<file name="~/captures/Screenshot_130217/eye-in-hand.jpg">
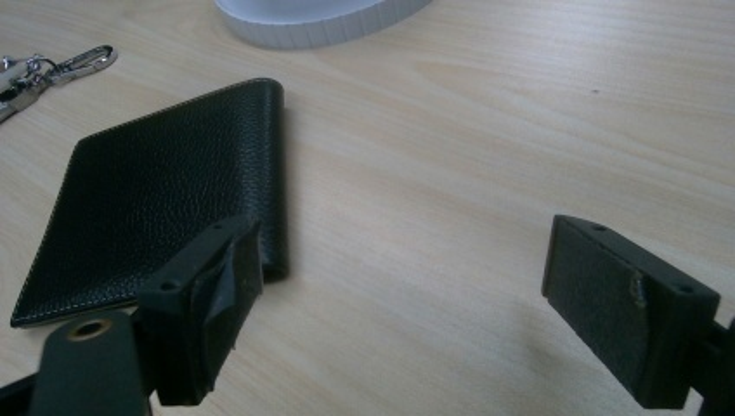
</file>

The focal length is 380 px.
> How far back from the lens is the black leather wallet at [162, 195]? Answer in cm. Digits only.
15.8
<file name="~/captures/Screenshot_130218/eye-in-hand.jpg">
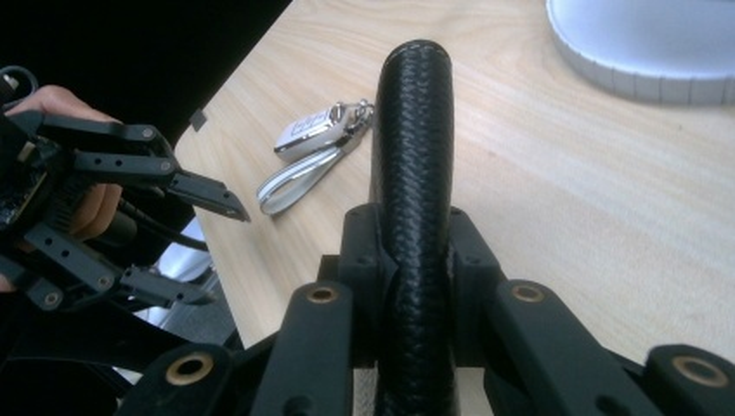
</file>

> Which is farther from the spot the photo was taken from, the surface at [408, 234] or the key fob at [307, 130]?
key fob at [307, 130]
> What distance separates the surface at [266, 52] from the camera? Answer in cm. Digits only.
44.4
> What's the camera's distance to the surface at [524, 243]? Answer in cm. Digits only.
17.0
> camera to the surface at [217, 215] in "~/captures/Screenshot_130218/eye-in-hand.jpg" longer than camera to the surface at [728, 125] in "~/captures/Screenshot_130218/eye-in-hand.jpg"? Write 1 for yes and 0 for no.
1
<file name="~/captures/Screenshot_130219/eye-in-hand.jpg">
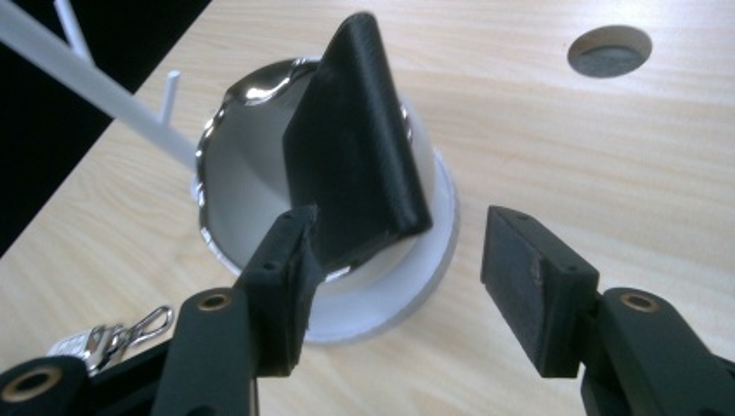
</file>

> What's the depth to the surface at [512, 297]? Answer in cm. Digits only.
8.9
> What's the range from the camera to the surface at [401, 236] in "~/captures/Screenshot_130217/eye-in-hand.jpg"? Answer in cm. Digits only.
14.3
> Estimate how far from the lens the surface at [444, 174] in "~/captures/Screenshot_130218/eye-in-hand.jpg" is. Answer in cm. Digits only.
8.8
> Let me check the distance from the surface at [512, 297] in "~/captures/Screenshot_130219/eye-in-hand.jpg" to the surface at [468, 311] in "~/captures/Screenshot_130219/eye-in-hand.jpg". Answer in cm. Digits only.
13.9
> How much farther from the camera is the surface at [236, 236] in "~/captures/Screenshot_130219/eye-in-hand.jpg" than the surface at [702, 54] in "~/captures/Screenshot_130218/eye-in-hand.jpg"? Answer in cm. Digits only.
7.4
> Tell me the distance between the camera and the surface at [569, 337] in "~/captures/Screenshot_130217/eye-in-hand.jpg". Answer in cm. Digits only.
11.5
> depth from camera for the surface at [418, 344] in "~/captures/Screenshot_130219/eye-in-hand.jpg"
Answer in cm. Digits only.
22.2
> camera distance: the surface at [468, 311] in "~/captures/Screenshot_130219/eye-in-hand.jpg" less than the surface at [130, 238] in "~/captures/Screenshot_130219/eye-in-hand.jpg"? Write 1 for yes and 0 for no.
1
